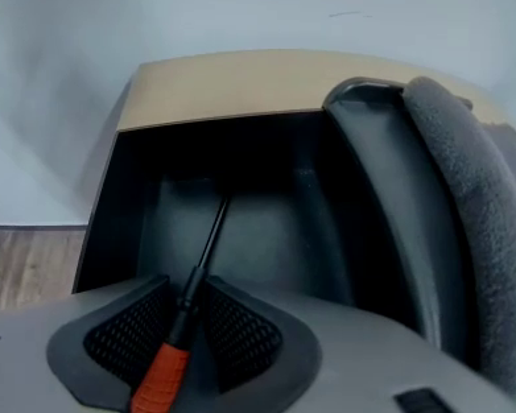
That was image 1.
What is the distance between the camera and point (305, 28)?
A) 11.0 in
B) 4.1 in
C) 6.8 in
A)
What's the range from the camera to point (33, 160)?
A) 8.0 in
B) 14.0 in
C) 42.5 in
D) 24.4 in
B)
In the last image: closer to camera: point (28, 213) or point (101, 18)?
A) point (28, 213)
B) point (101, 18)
B)
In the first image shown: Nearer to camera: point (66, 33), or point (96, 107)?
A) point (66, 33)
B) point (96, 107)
A)
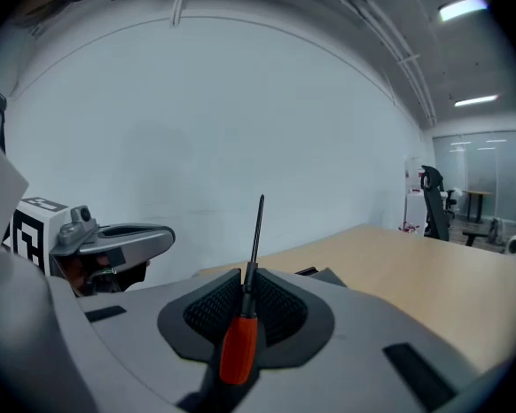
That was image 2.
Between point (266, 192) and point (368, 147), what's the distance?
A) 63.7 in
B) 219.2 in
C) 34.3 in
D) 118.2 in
C)
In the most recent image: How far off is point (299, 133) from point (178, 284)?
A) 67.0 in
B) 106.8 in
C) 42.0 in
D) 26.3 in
D)
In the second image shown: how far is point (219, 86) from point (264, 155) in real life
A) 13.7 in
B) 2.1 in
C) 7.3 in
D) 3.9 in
A)
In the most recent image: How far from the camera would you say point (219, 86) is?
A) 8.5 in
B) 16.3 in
B)
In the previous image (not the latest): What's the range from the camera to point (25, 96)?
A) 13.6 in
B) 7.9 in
B)
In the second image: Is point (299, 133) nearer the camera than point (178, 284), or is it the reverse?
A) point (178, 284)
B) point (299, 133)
A)
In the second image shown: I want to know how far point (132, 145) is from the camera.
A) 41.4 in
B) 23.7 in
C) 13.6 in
C)
